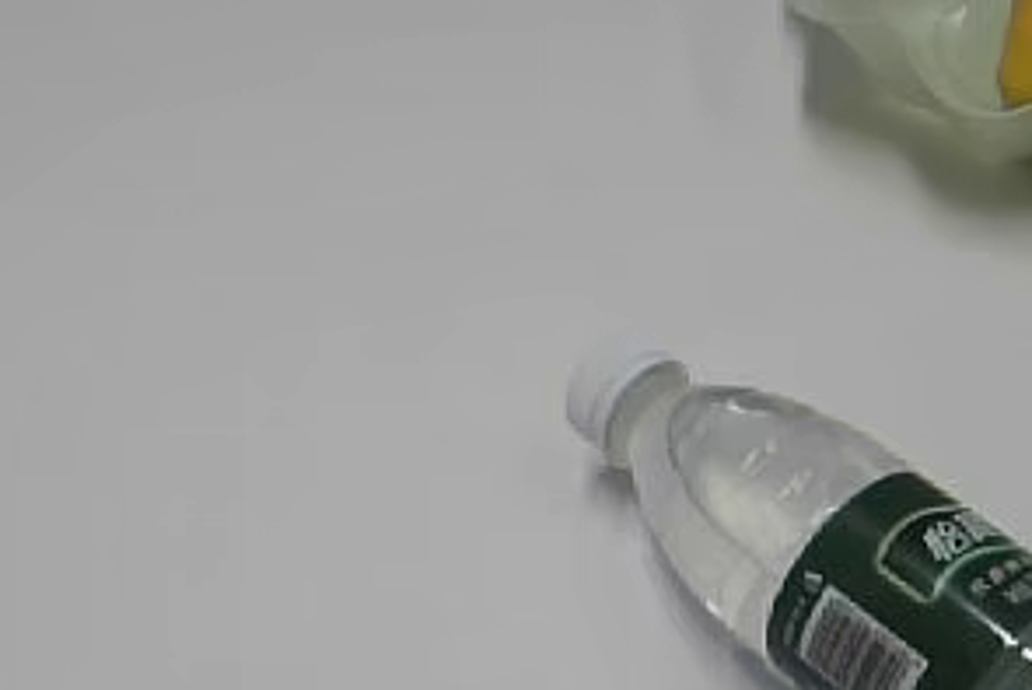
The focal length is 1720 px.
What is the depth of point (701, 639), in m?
0.438
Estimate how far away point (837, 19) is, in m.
0.562
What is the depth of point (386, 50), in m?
0.622
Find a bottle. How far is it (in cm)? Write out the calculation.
Position in the image: (995, 681)
Edge pixels: (782, 674), (932, 489)
Apparent span = √((932 - 782)² + (674 - 489)²) = 238 px
True span ≈ 5.5 cm
Distance from the camera = focal length × true span / apparent span = 1720 × 5.5 / 238 = 39.7 cm
